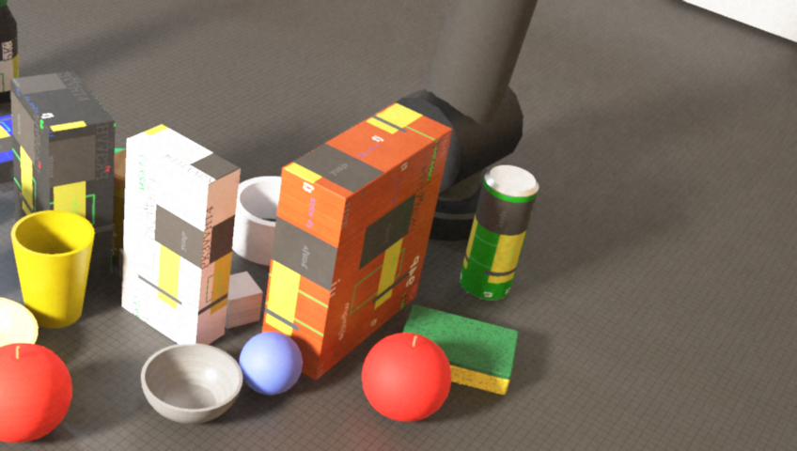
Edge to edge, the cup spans 0.06 metres.
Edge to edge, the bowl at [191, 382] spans 0.08 metres.
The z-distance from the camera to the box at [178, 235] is 0.92 metres.
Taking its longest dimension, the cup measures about 0.10 metres.
